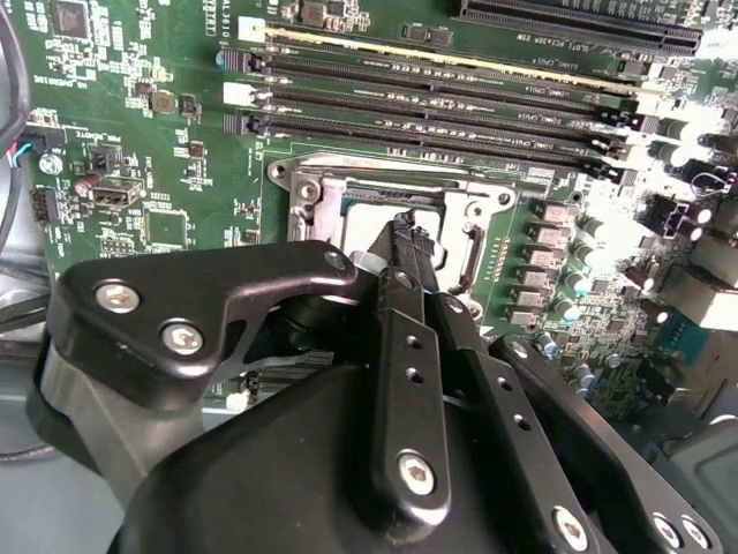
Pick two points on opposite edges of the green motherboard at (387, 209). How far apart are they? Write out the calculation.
Real size ~ 28.8 cm
Opposite edges: (34, 209), (718, 209)
Size in the image = 718 - 34 = 684 px
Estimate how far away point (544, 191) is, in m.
0.194
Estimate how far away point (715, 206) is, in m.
0.200
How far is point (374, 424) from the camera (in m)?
0.070
